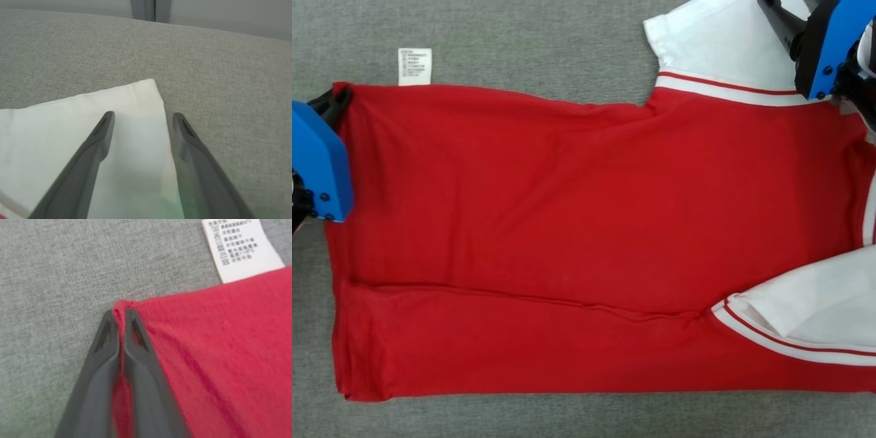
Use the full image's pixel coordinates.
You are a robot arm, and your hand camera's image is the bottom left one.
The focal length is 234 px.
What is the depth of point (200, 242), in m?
0.100
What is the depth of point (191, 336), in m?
0.090
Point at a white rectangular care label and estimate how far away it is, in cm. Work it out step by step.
Pixel: (241, 246)
Edges: (211, 252), (266, 236)
Apparent span = √((266 - 211)² + (252 - 236)²) = 57 px
Physical span ≈ 2.5 cm
Distance from the camera = focal length × physical span / apparent span = 234 × 2.5 / 57 = 10.3 cm
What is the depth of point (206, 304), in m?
0.093
